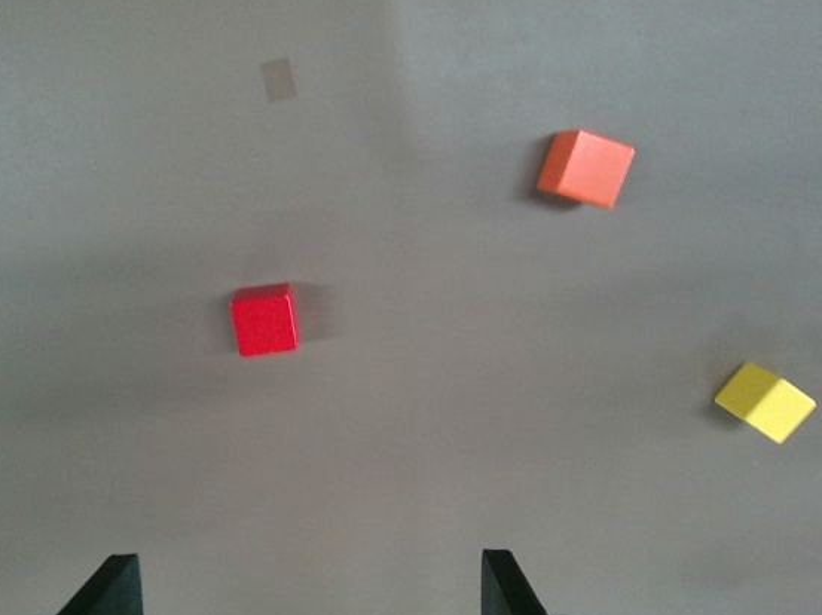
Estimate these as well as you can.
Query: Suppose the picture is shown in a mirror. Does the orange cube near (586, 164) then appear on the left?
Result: Yes
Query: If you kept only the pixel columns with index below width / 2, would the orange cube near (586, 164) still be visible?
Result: No
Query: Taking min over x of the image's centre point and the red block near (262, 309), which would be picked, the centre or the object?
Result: The object
